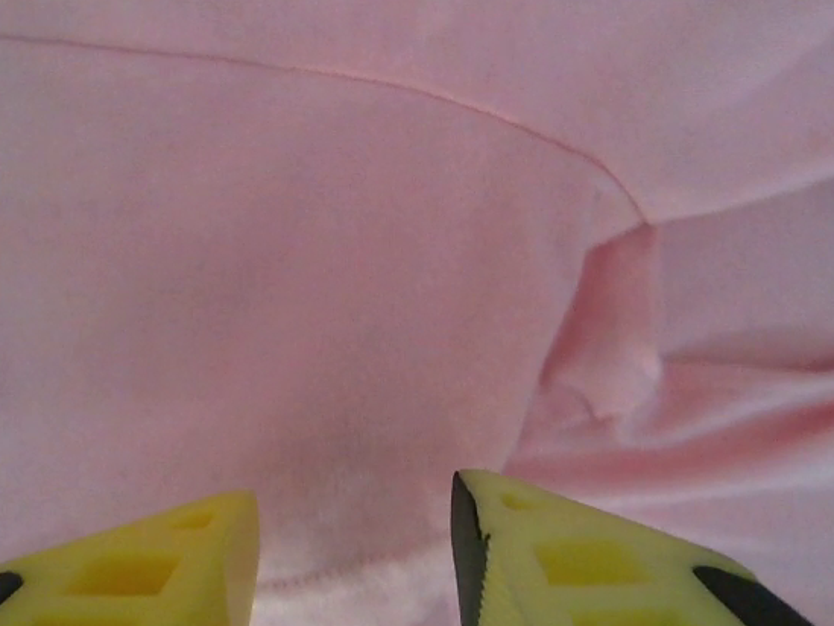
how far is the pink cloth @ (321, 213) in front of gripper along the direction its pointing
61 millimeters
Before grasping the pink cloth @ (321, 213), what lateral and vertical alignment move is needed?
Left: 8 millimeters, then up: 26 millimeters
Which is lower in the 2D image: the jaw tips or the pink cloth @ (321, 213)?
The jaw tips
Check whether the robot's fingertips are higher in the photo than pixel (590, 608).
Yes
